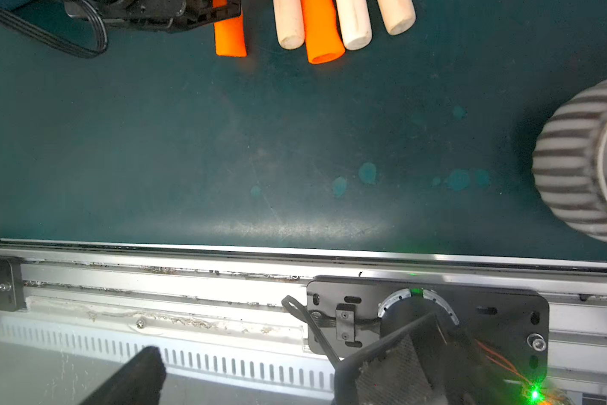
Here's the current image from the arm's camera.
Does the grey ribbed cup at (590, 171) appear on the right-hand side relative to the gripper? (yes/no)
yes
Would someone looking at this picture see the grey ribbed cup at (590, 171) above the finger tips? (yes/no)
Yes.
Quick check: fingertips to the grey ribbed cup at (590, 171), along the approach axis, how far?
About 9.6 centimetres along the axis.
